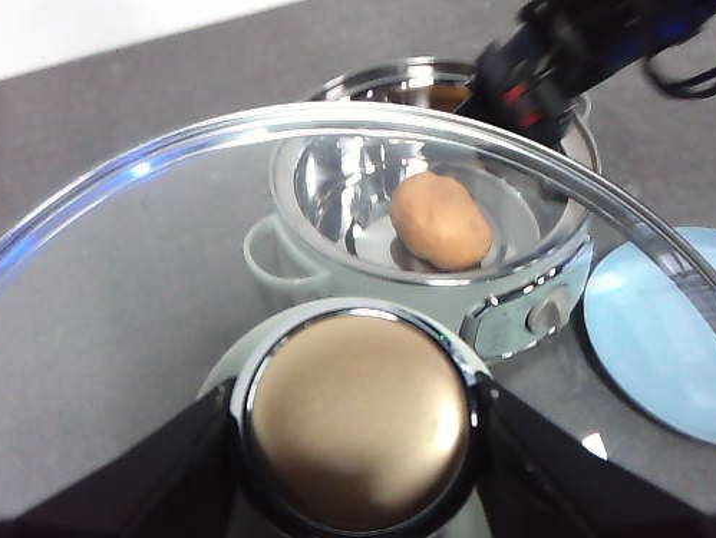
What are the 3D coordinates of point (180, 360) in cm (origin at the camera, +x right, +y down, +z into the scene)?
(-14.5, 7.5, 53.3)

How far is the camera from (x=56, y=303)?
1.893 feet

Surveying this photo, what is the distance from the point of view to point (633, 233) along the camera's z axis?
173 mm

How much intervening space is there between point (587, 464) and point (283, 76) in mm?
735

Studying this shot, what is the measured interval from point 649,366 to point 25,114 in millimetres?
706

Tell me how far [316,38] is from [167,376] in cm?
48.9

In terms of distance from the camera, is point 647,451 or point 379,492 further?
point 647,451

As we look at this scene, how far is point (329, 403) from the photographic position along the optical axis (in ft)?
0.346

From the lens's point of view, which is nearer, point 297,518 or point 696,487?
point 297,518

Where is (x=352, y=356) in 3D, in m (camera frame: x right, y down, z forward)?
(-0.001, 0.015, 0.110)

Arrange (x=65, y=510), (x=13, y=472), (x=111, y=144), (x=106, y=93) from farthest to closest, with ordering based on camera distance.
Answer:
(x=106, y=93) > (x=111, y=144) > (x=13, y=472) > (x=65, y=510)

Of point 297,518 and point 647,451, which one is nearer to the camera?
point 297,518

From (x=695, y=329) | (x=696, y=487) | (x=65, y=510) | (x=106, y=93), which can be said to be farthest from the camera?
(x=106, y=93)

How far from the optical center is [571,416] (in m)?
0.487

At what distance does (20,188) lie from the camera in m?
0.675

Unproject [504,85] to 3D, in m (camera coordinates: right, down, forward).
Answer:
(0.086, -0.108, 0.382)

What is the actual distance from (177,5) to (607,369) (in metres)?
0.675

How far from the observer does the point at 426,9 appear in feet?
2.778

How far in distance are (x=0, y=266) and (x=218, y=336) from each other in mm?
393

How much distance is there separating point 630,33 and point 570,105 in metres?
0.055

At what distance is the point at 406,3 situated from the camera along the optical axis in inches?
33.86

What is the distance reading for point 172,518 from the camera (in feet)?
0.294

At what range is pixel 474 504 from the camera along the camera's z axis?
117 mm
